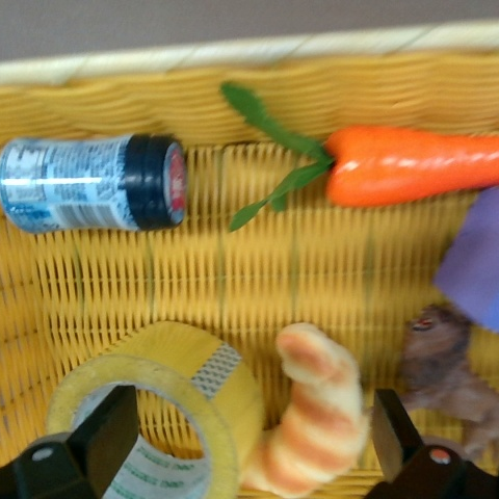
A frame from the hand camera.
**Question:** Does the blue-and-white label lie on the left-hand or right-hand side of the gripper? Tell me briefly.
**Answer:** For the blue-and-white label, it's left.

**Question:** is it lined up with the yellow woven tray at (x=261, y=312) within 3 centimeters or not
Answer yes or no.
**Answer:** Yes

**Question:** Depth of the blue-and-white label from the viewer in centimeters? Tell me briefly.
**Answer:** It's about 18.5 centimeters away.

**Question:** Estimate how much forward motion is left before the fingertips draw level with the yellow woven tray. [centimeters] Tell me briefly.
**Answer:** 8.6 centimeters in the pointing direction.

